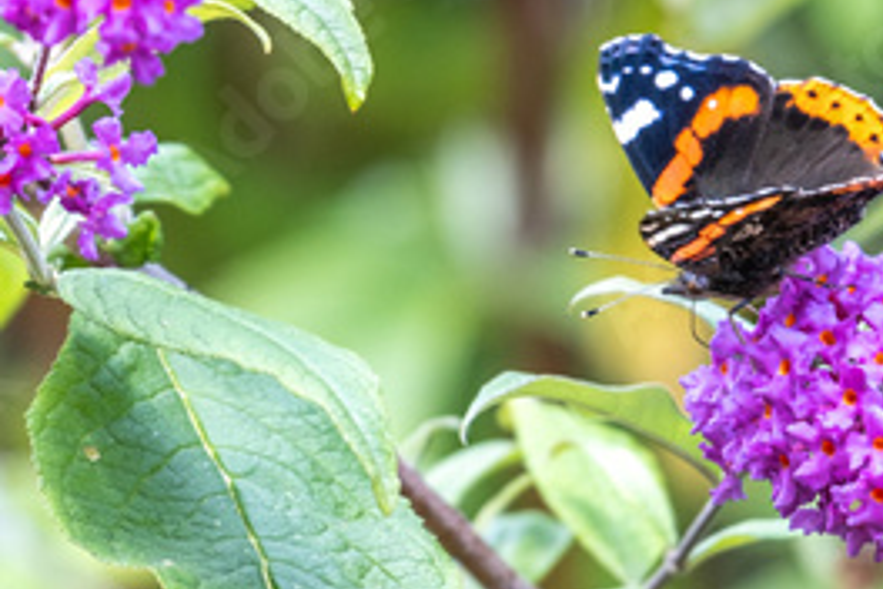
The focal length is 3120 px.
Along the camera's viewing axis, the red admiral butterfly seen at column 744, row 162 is 0.459 metres out.
